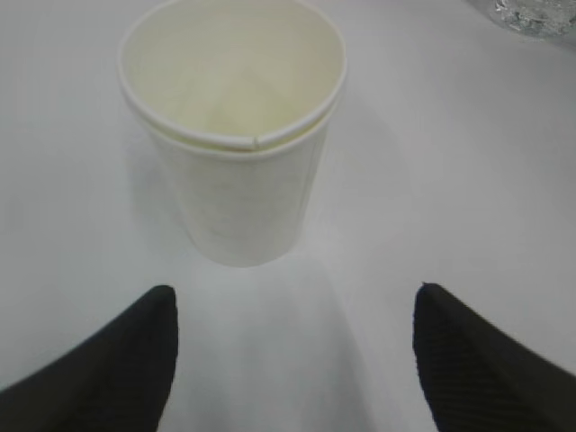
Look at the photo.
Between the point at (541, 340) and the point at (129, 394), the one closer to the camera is the point at (129, 394).
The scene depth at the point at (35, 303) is 173 mm.
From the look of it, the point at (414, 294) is 181 mm from the camera.
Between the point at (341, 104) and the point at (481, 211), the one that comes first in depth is the point at (481, 211).
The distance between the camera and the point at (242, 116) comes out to 191 mm.
